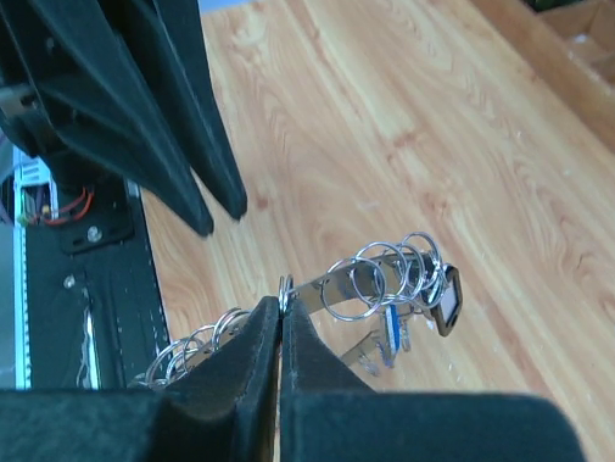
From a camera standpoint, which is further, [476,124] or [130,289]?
[476,124]

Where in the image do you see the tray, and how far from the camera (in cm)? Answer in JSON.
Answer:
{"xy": [599, 67], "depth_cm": 50.8}

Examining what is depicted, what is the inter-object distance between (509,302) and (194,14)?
34.8cm

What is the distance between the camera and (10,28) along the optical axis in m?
0.150

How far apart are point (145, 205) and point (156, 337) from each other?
146 millimetres

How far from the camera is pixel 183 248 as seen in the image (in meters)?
0.451

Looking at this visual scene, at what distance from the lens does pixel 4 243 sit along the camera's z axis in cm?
46.6

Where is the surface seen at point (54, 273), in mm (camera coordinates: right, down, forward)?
(-239, 40, 440)

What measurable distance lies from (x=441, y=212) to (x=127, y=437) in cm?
44.8

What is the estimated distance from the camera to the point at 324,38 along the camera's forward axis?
24.14 inches

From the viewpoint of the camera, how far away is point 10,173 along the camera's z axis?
51.7 cm

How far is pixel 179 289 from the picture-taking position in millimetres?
427

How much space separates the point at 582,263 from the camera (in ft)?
1.365

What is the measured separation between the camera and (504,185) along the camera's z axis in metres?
0.467

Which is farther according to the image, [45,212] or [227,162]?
[45,212]

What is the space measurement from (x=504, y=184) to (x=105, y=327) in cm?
39.8

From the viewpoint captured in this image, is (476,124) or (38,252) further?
(476,124)

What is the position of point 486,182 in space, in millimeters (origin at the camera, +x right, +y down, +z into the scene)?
(177, -48, 472)

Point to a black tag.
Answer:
(448,300)
